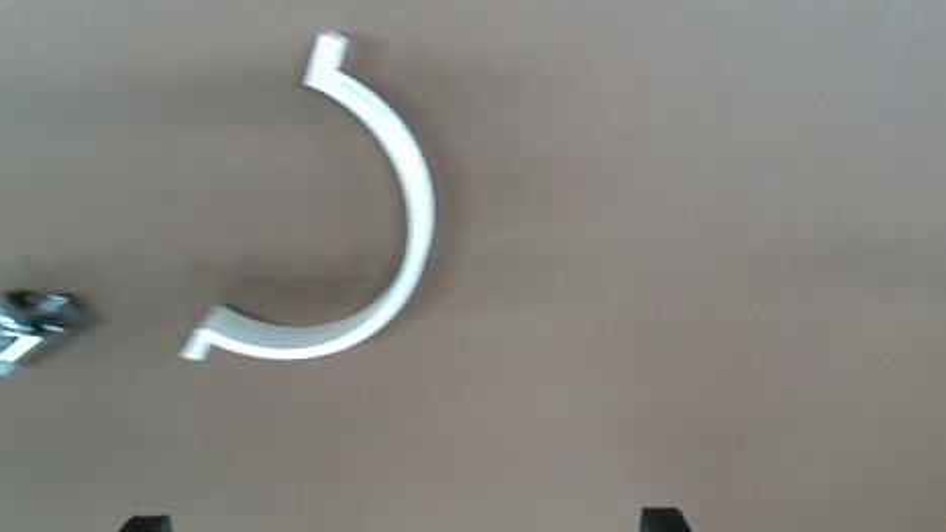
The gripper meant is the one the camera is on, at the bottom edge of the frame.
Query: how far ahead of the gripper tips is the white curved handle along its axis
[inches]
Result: 10.5in
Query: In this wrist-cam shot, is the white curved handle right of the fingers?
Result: No
